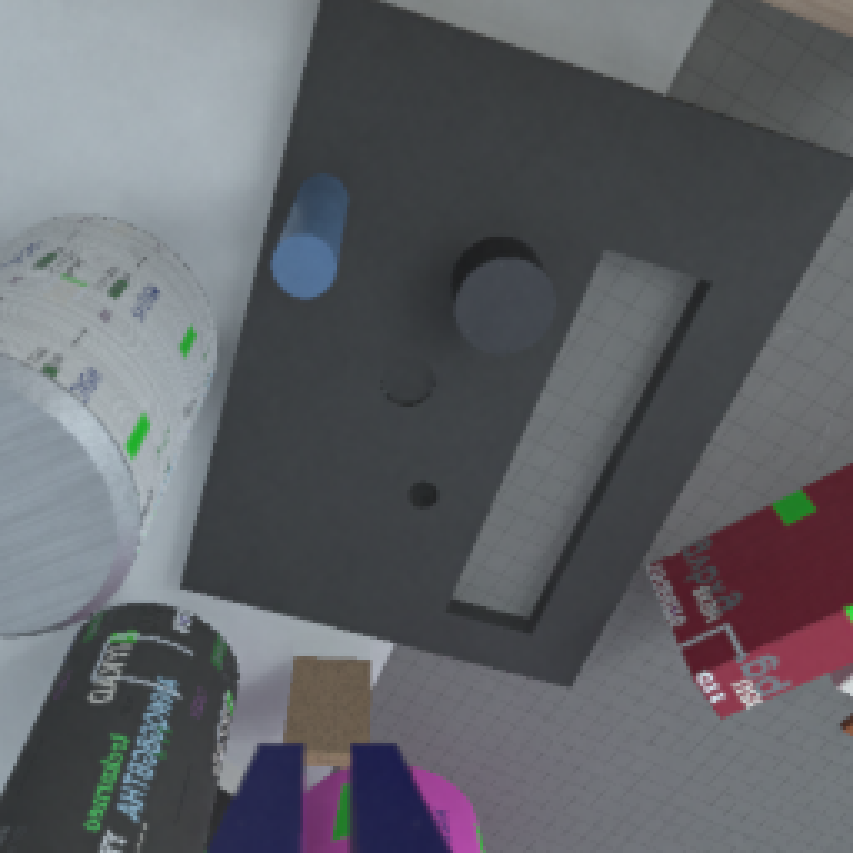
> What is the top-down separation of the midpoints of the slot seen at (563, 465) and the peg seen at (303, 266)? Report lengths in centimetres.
11.3 centimetres
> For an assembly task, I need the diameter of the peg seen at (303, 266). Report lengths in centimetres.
1.4 centimetres
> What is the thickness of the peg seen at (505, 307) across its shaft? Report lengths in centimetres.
2.7 centimetres
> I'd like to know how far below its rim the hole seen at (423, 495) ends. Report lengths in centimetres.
0.8 centimetres
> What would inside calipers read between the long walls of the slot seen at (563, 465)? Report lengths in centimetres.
3.3 centimetres
